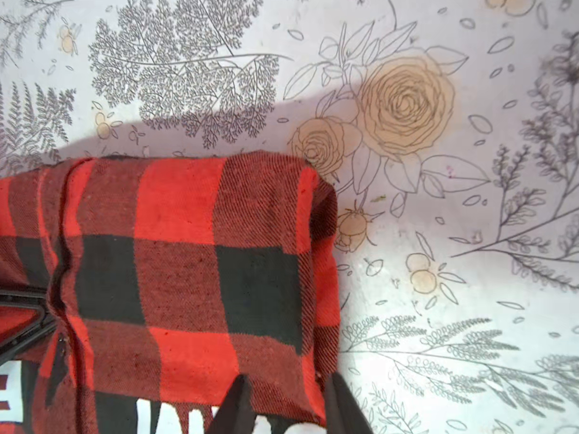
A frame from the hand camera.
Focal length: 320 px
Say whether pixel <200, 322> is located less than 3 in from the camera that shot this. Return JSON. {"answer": false}
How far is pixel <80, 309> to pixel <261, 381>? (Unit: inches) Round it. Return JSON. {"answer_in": 4}
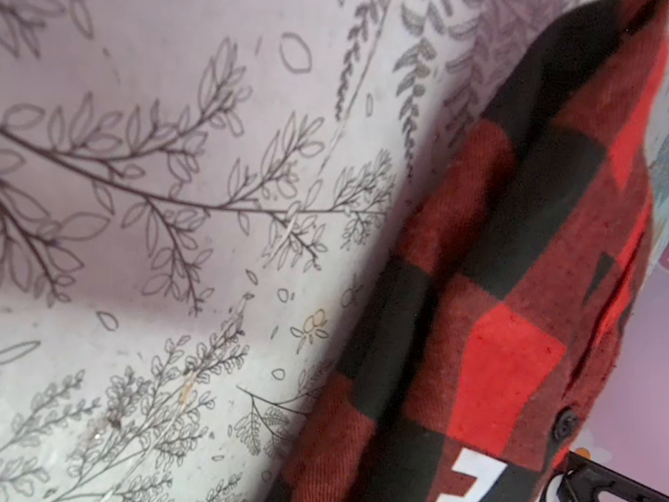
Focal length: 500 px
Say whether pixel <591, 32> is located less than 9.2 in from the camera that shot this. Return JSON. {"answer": true}
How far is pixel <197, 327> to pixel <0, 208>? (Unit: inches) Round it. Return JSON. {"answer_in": 2}
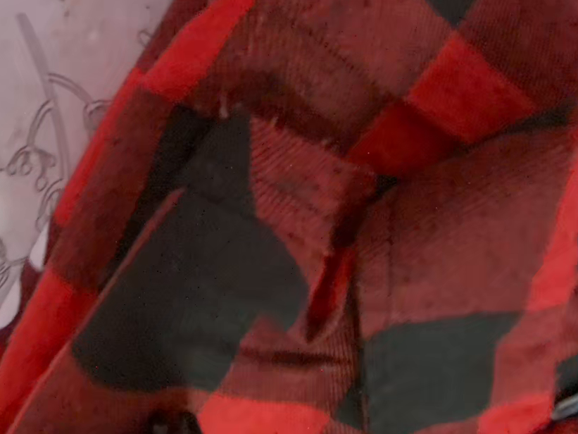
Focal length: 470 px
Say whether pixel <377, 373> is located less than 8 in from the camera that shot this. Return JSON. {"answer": true}
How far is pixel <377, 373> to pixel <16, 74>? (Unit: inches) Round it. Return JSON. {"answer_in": 4}
